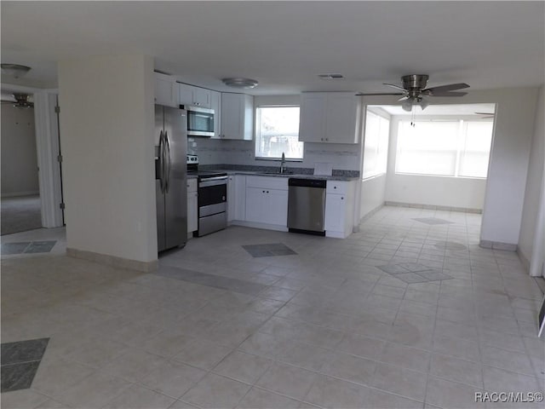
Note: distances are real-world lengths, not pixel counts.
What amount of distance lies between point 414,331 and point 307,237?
3056 millimetres

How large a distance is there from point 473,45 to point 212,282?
10.5 ft

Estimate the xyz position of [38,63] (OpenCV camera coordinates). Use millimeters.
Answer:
(-2709, -1633, 4324)

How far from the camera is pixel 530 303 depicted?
11.6ft

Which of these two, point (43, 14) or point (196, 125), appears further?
point (196, 125)

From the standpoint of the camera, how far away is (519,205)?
5297 mm

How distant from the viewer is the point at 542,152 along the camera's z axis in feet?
14.5

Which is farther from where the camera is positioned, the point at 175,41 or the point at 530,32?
the point at 175,41

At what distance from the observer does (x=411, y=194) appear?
910cm

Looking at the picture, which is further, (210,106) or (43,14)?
(210,106)

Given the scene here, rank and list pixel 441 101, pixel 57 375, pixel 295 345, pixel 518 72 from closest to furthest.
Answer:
pixel 57 375, pixel 295 345, pixel 518 72, pixel 441 101

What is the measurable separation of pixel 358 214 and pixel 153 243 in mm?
3594

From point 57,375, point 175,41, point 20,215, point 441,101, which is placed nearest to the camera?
point 57,375

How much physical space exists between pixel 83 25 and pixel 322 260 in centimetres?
347

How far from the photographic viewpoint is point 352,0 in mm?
2213

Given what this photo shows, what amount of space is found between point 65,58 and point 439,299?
4.63 metres

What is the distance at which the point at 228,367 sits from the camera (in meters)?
2.38

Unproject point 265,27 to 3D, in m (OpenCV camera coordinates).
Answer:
(-0.05, -1.31, 2.76)

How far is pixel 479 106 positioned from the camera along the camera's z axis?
6.62 meters

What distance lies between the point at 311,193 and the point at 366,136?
61.0 inches

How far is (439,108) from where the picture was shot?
7.46m

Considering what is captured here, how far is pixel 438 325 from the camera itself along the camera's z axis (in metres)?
3.04

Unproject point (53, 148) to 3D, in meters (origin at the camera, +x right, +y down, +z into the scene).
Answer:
(-3.45, -0.88, 5.88)
